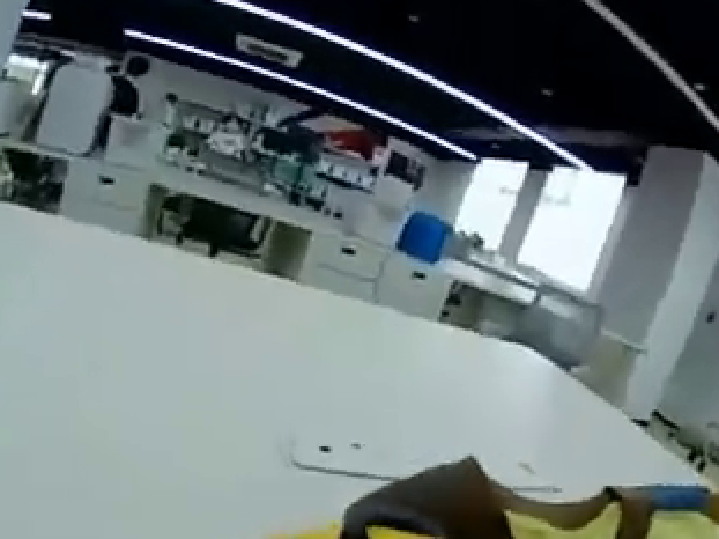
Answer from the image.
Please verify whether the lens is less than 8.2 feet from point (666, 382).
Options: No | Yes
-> No
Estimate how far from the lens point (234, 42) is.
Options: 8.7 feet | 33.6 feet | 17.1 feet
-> 17.1 feet
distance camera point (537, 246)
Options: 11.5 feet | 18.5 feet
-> 18.5 feet
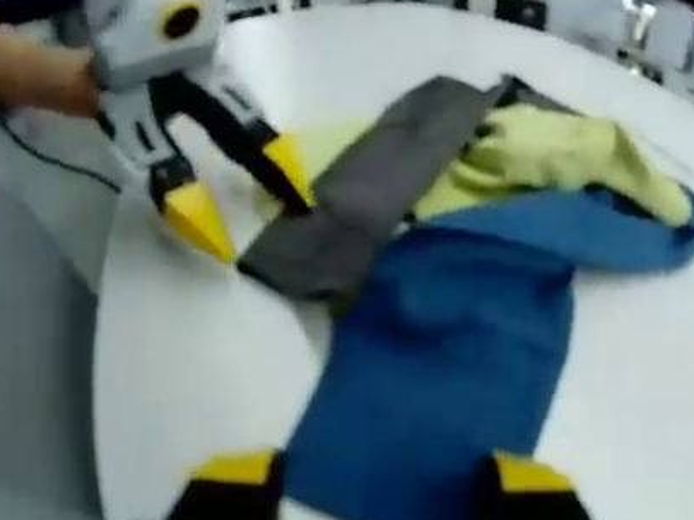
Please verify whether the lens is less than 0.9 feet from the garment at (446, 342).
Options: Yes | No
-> Yes
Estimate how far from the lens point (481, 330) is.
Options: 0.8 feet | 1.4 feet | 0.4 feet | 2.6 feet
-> 0.4 feet
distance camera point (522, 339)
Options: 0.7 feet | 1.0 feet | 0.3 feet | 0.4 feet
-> 0.4 feet
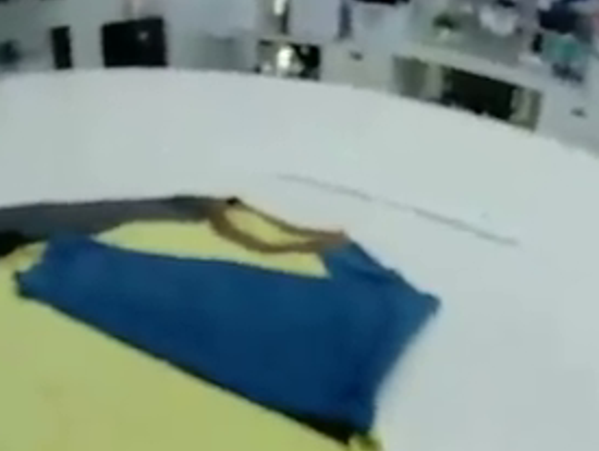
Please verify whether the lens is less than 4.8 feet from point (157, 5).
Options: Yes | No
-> No
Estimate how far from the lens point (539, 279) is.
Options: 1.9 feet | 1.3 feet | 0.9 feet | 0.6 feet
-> 1.3 feet
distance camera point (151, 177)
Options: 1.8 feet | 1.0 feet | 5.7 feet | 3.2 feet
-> 1.8 feet
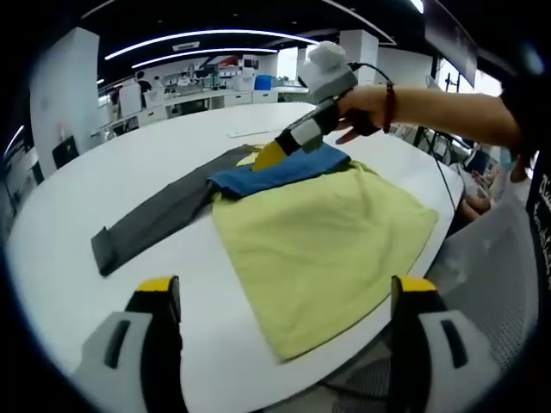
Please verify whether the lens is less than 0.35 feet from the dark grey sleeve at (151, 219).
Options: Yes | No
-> No
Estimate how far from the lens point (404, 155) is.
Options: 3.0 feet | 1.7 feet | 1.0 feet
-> 1.7 feet
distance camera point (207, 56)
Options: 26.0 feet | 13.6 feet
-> 13.6 feet
